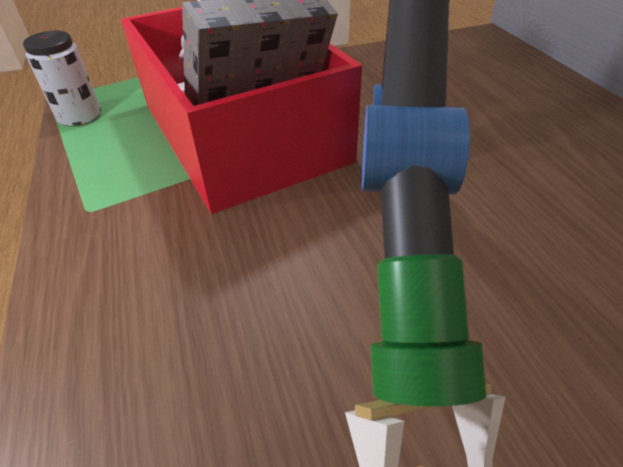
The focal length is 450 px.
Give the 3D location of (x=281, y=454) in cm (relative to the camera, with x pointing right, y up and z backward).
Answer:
(-2.9, -21.3, -43.1)

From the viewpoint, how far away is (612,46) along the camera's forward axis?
891 mm

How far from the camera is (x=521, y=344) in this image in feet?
1.675

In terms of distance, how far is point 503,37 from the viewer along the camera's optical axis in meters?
1.123

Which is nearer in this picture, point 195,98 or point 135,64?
point 195,98

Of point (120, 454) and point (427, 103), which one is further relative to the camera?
point (120, 454)

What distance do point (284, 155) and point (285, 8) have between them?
0.199 meters

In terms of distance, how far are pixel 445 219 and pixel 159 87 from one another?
1.853ft

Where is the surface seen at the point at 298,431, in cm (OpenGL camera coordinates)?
(-1.2, -19.7, -44.6)

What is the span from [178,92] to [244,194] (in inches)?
6.75

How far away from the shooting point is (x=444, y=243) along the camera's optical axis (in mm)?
262

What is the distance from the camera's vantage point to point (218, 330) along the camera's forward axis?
1.742 feet

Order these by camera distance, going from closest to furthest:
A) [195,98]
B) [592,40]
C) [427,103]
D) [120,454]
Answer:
[427,103] → [120,454] → [195,98] → [592,40]

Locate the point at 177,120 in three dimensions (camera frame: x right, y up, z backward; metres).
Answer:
(-0.193, 0.163, -0.645)

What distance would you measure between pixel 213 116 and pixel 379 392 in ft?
1.425

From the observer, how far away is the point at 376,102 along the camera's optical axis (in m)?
0.613

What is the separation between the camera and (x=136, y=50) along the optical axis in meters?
0.759

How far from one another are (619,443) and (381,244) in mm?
334

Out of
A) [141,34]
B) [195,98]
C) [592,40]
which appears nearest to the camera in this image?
[195,98]

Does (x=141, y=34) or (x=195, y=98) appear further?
(x=141, y=34)

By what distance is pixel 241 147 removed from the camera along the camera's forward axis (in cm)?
62.8

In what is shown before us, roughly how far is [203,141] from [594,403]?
21.28 inches

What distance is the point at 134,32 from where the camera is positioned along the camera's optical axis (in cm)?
74.8
